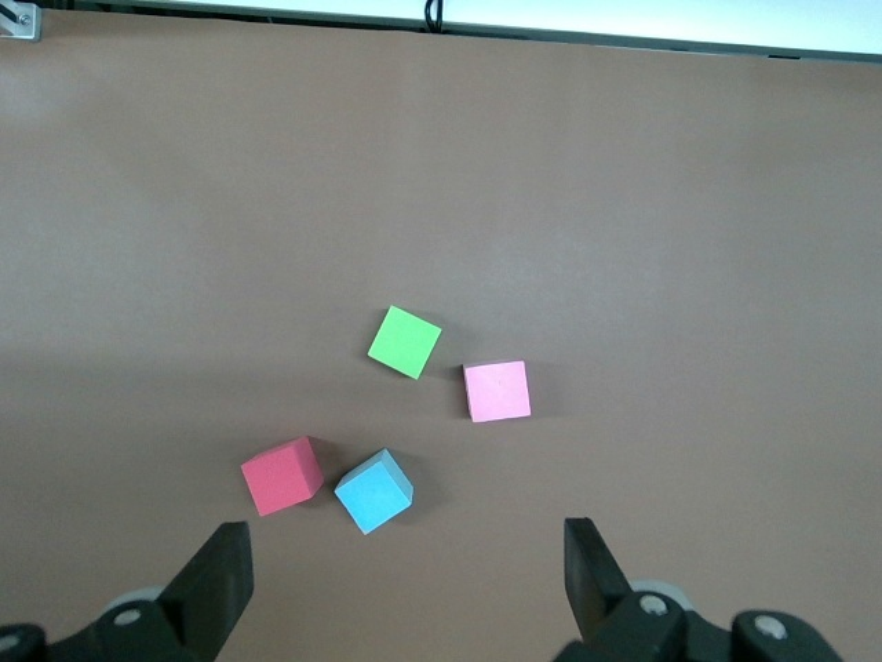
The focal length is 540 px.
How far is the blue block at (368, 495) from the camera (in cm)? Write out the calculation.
Actual size ≈ 7.0 cm
Endpoints: (348, 510), (403, 473)
Size in the image = √((403 - 348)² + (510 - 473)²) = 66 px
Distance = focal length × actual size / size in the image = 540 × 7.0 / 66 = 57.3 cm
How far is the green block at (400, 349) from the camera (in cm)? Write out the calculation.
Actual size ≈ 6.0 cm
Endpoints: (391, 368), (417, 317)
Size in the image = √((417 - 391)² + (368 - 317)²) = 57 px
Distance = focal length × actual size / size in the image = 540 × 6.0 / 57 = 56.8 cm
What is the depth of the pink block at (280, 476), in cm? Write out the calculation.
Actual size ≈ 7.5 cm
Endpoints: (250, 488), (317, 463)
Size in the image = √((317 - 250)² + (488 - 463)²) = 72 px
Distance = focal length × actual size / size in the image = 540 × 7.5 / 72 = 56.2 cm
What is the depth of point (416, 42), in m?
0.619
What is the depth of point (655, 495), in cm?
62.4
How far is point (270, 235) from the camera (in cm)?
62.4
